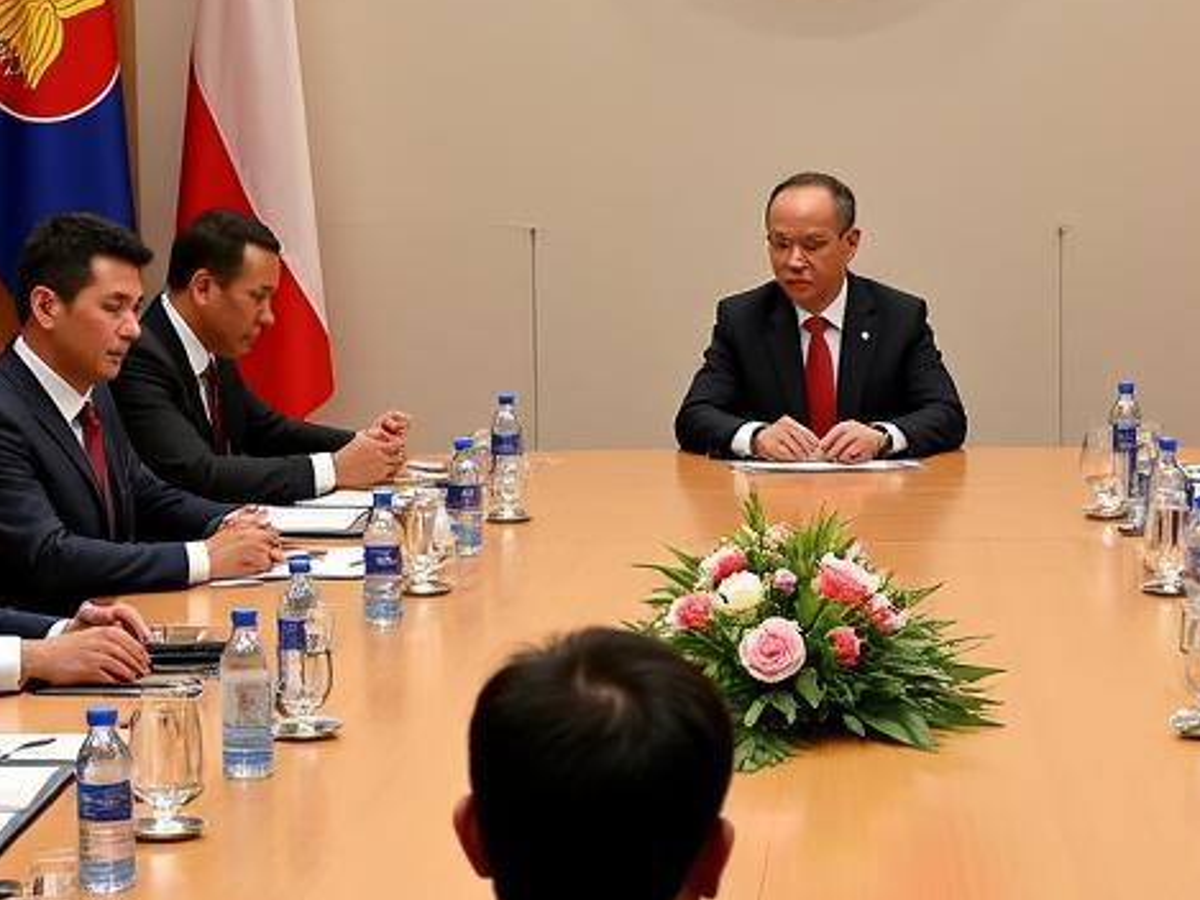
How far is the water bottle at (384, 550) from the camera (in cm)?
502.3
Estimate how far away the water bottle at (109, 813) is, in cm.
340.2
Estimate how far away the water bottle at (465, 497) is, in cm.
592.6
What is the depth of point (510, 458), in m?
6.176
